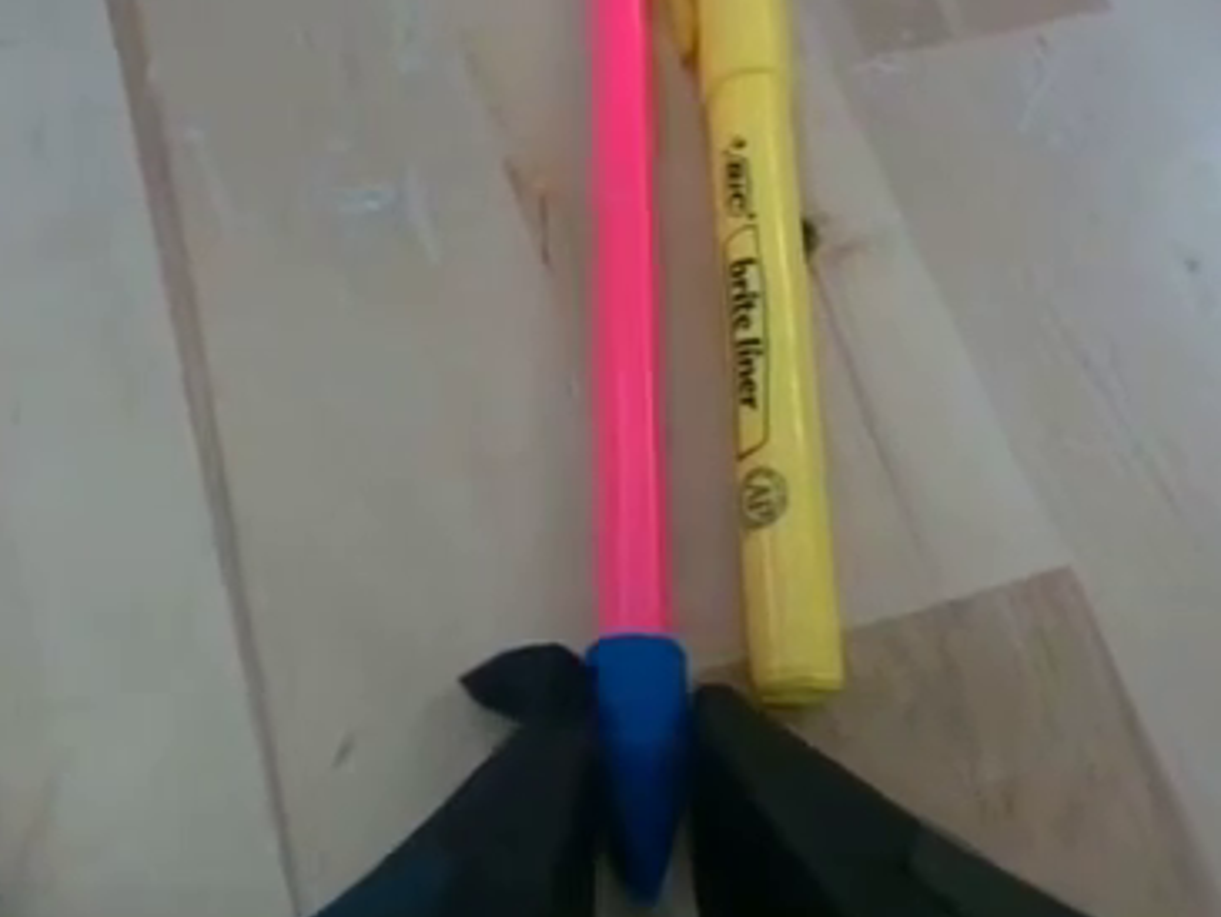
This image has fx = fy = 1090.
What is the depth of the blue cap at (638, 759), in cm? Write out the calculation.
Actual size ≈ 2.4 cm
Edges: (638, 637), (638, 898)
Size in pixels = 898 − 637 = 261 px
Distance from the camera = focal length × actual size / size in pixels = 1090 × 2.4 / 261 = 10.0 cm
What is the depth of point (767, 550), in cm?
11.2
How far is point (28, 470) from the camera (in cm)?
11.9
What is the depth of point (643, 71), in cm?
13.4
